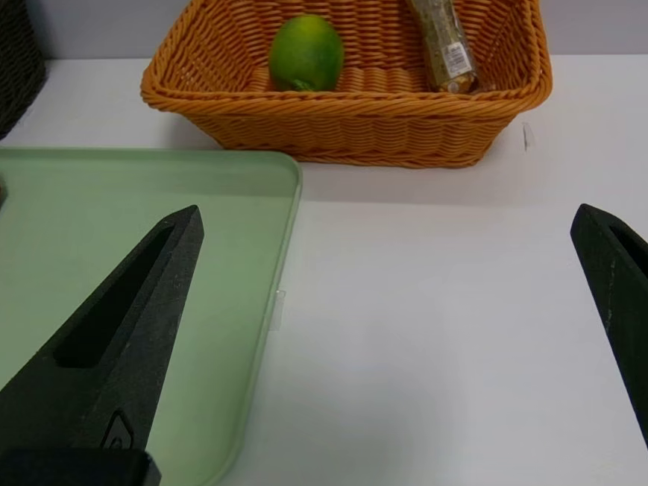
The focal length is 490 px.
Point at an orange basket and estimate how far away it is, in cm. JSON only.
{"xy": [374, 124], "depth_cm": 35.0}
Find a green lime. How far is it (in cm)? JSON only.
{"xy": [308, 43], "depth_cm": 40.3}
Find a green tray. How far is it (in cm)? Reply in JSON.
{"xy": [89, 196], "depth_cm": 41.5}
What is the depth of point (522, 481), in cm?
25.1
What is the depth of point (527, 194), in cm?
38.0
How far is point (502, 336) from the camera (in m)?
0.305
